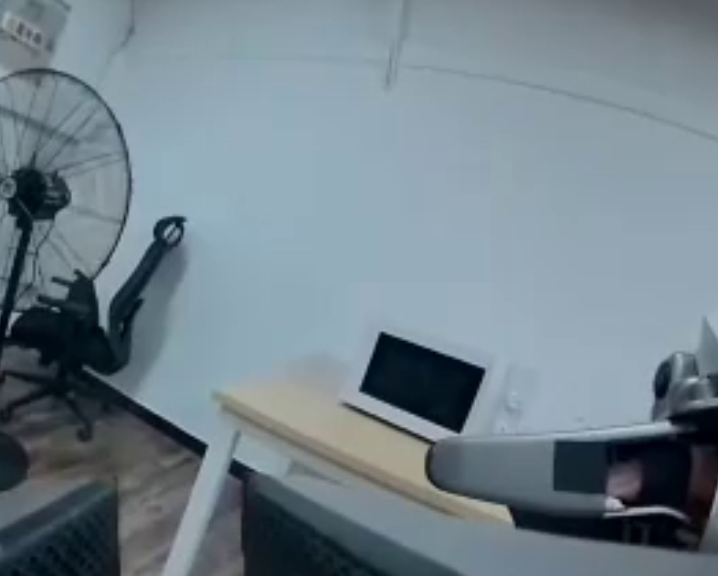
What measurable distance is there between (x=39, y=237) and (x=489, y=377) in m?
1.459

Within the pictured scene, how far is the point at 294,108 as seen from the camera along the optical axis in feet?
7.141

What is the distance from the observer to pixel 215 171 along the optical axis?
2214mm

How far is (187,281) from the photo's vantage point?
2184 millimetres

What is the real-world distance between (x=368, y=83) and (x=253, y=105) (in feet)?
2.111

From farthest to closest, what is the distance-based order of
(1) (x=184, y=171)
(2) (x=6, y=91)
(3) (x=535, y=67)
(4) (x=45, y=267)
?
(1) (x=184, y=171)
(3) (x=535, y=67)
(4) (x=45, y=267)
(2) (x=6, y=91)

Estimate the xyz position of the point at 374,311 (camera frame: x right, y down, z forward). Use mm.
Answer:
(72, 108, 2037)

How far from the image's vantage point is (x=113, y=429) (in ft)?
6.209

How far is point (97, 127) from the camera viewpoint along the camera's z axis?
115.9 centimetres

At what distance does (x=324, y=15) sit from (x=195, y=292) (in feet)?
5.752

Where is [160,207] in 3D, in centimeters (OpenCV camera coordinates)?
(-113.7, -48.8, 224.5)

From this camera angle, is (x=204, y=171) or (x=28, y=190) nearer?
(x=28, y=190)

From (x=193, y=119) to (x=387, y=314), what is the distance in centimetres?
158.7

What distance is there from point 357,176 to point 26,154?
1.508 meters

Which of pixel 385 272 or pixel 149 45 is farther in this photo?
pixel 149 45

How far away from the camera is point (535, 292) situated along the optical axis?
194.0cm

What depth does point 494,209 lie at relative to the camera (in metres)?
2.002

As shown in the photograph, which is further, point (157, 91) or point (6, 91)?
point (157, 91)

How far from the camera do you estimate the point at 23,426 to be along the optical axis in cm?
146.8

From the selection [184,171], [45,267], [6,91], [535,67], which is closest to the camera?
[6,91]

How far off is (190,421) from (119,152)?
1521 millimetres

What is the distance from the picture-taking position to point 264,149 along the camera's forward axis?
7.154ft

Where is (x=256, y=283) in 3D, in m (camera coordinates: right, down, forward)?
(-0.516, -0.020, 2.127)
